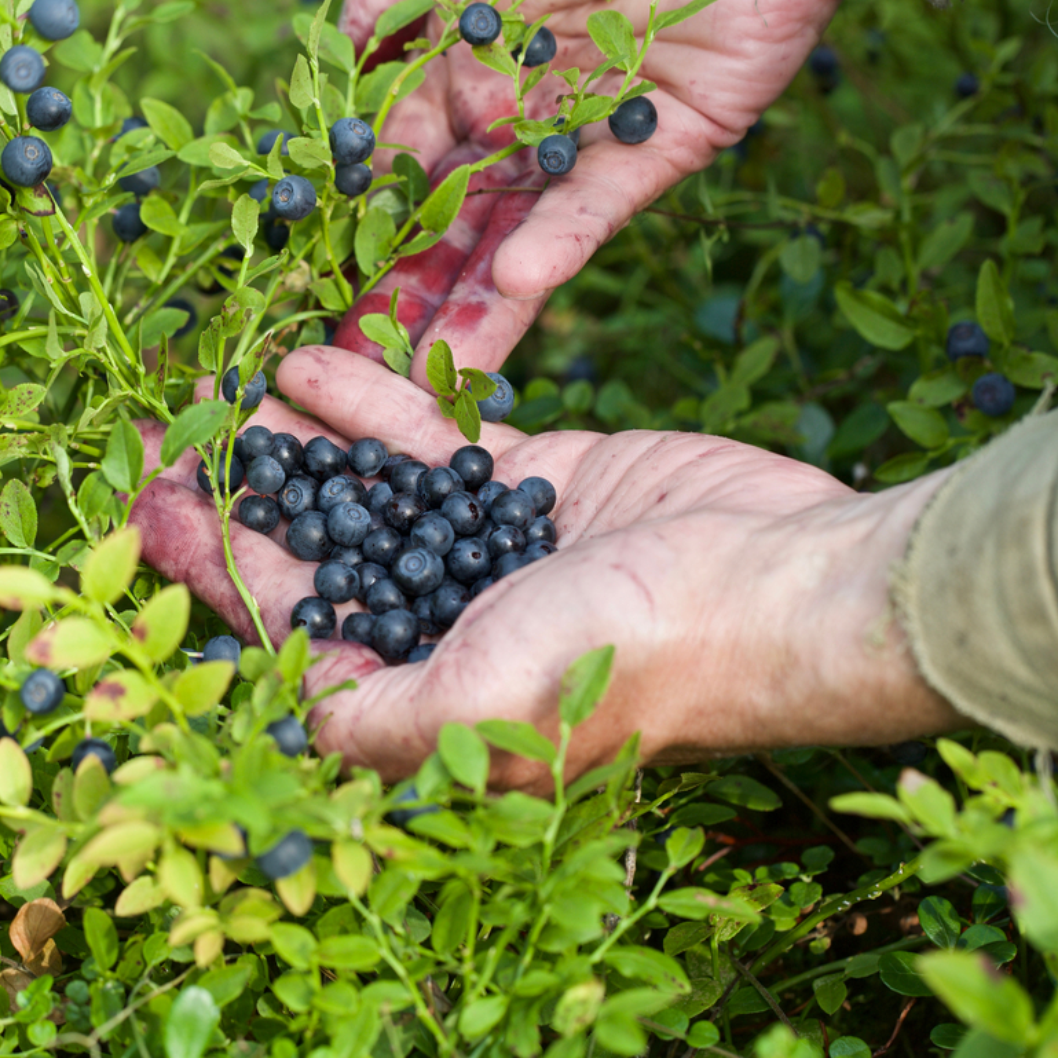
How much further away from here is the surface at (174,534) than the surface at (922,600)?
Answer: about 3.4 inches
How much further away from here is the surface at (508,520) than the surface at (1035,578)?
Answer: about 3.9 inches
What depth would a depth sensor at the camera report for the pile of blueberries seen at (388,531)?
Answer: about 16.2 inches
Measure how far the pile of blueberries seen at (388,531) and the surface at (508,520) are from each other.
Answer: about 1.2 inches
